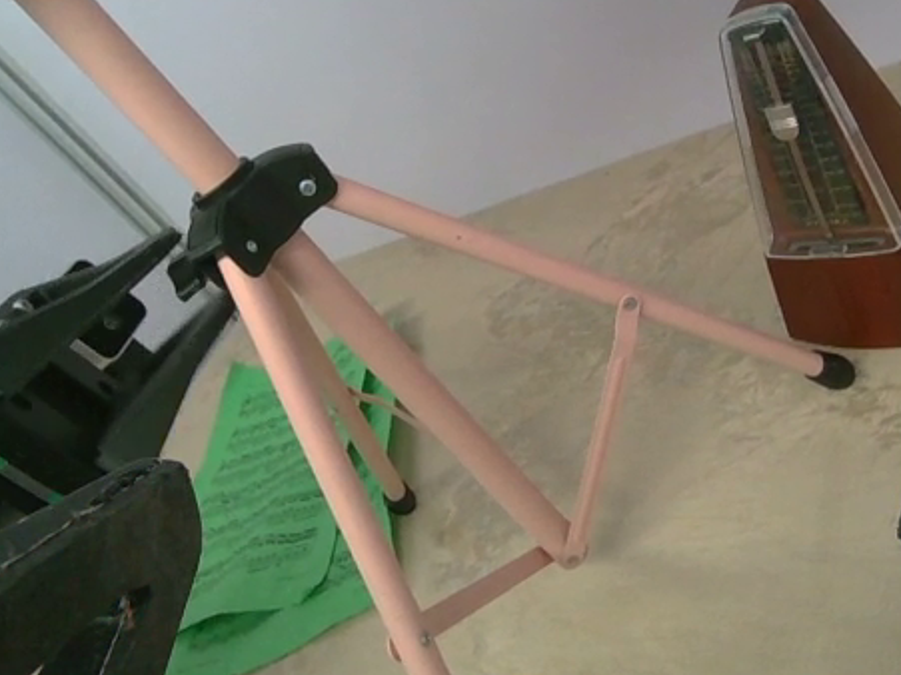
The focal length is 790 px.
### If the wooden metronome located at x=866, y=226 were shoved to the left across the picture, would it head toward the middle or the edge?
The middle

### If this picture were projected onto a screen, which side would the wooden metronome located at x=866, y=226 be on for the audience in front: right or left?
Right

